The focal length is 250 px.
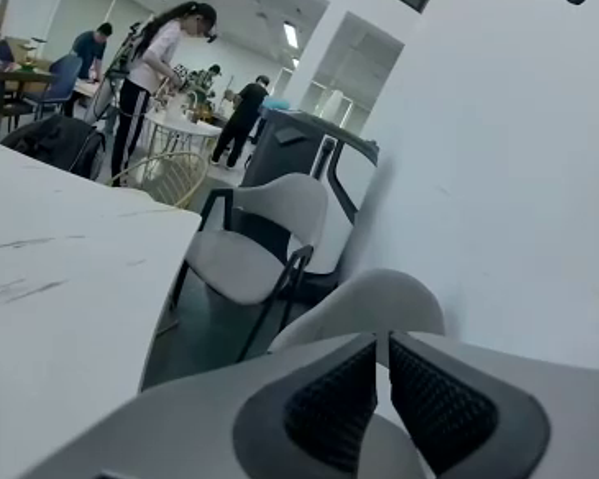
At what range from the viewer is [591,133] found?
0.283 metres

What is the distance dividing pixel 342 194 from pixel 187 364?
108.4 cm

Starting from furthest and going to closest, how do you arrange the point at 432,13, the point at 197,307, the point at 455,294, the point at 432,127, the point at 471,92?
1. the point at 432,13
2. the point at 197,307
3. the point at 432,127
4. the point at 471,92
5. the point at 455,294

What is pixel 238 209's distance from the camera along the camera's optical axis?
47.41 inches

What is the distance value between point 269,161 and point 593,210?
1.280 m

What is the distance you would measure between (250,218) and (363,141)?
2.399 ft

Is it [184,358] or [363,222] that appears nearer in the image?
[184,358]

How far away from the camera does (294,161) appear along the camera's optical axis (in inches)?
48.54

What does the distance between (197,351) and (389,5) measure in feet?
11.325

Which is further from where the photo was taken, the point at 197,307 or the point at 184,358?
the point at 197,307

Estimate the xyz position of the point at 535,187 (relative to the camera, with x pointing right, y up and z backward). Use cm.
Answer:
(60.6, 12.3, -44.3)

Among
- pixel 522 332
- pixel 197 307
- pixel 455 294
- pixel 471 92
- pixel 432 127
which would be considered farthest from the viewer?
pixel 197 307

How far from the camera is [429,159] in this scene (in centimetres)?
101.7

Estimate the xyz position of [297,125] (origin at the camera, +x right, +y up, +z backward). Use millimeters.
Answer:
(-29, 559, -1171)

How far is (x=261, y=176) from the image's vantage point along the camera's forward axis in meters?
1.280

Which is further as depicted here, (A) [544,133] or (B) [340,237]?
(B) [340,237]

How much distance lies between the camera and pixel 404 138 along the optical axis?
4.494ft

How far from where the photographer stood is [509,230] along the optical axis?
50.8 cm

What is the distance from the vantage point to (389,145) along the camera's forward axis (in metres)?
1.571

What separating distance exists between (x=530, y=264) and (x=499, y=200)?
23.5 centimetres

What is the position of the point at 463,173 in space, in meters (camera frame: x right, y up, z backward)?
(0.596, 0.242, -0.754)

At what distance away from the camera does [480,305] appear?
0.553 meters

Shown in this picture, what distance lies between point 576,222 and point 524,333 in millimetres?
290
